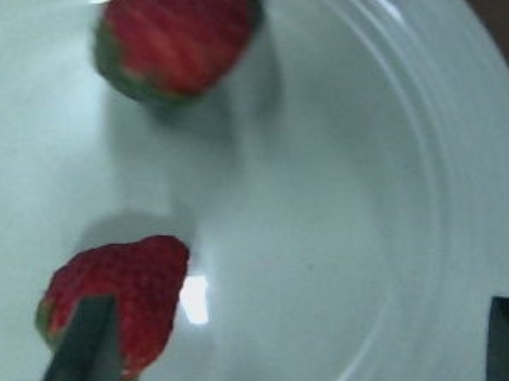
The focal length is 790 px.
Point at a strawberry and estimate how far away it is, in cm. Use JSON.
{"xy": [141, 271], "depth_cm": 18.4}
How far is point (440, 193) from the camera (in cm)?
18.4
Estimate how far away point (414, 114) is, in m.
0.180
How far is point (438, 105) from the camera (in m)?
0.177
